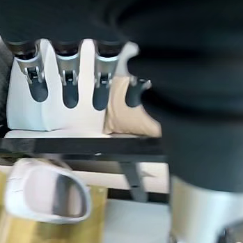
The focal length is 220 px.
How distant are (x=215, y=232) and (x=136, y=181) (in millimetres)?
274

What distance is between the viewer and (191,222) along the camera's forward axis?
7.1 cm

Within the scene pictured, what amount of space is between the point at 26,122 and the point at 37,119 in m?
0.049

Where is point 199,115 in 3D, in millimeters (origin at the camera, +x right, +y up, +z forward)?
(19, 1, 56)

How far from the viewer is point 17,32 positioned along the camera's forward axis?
0.083 meters

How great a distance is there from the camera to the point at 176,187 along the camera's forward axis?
0.071 meters

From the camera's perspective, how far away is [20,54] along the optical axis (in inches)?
4.95

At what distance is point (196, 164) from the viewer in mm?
62

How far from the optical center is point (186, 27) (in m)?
0.051

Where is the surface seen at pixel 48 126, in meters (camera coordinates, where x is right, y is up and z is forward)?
(-0.218, -0.017, 0.637)

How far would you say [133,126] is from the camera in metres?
0.990

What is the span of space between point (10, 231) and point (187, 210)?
0.944ft

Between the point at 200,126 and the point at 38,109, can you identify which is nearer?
the point at 200,126

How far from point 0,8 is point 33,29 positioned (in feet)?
0.039

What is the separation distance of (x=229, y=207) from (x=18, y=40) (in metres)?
0.096

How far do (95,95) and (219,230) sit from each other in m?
0.138

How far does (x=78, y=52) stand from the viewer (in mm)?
143

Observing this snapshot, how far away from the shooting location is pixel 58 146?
0.907 feet

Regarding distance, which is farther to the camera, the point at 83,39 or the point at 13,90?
the point at 13,90

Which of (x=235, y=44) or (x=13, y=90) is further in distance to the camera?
(x=13, y=90)

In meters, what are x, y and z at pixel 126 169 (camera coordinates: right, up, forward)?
(0.007, -0.067, 0.297)

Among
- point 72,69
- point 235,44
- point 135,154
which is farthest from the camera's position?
point 135,154

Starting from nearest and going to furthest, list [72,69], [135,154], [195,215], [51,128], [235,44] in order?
[235,44] < [195,215] < [72,69] < [135,154] < [51,128]
